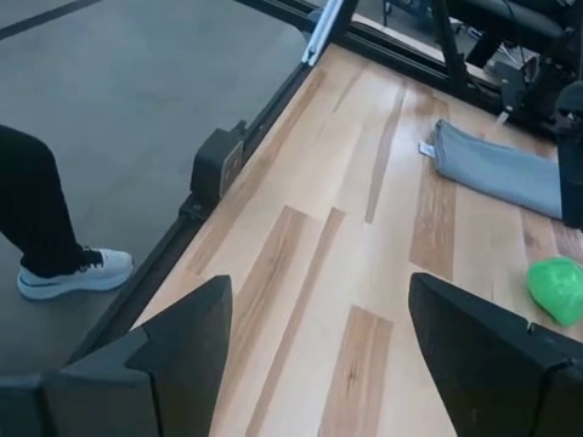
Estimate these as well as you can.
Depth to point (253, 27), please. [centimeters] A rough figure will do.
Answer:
260
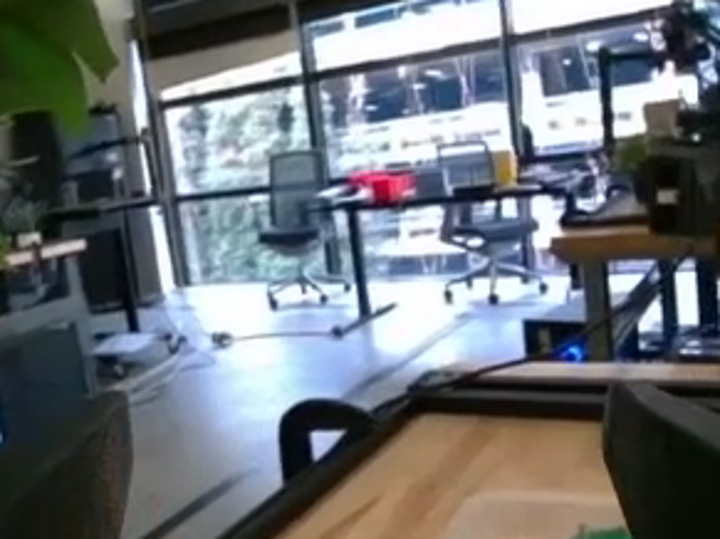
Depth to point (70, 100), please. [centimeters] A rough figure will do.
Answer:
19
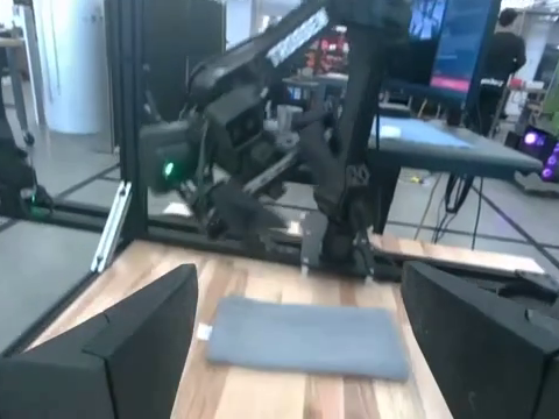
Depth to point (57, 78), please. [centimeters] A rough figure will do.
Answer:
375
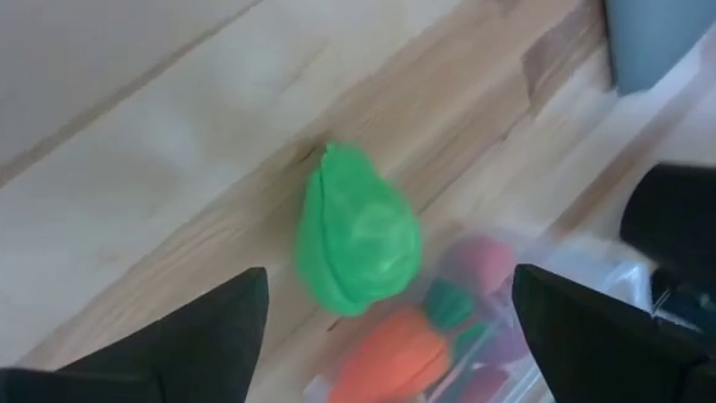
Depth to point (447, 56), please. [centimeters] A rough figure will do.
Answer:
18
